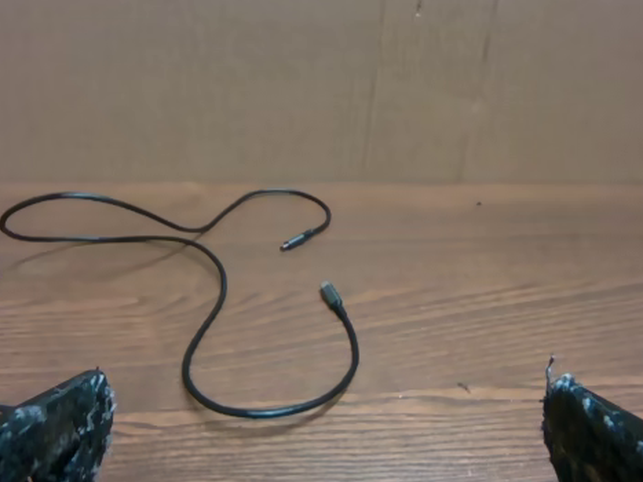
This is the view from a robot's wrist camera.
point (142, 437) ↔ point (265, 106) distance (centimetres) = 41.9
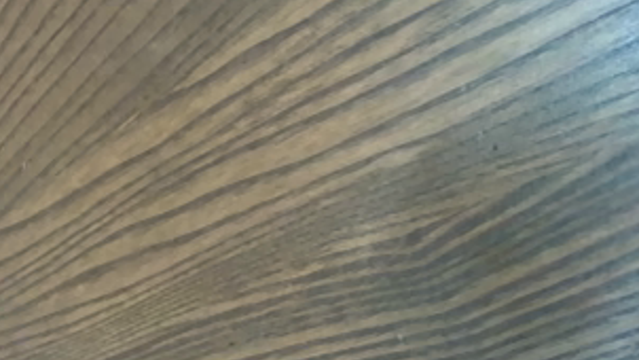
point (157, 119) ↔ point (625, 128) distance (centimetres) = 14.8
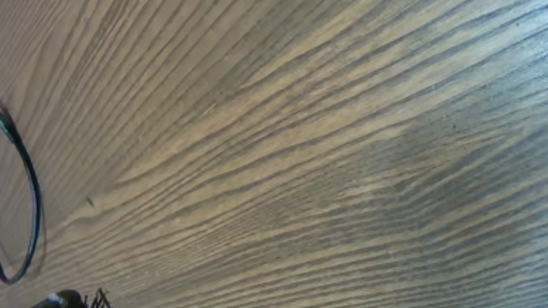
point (367, 21) ↔ point (195, 13) distance (centimetres) = 10.4
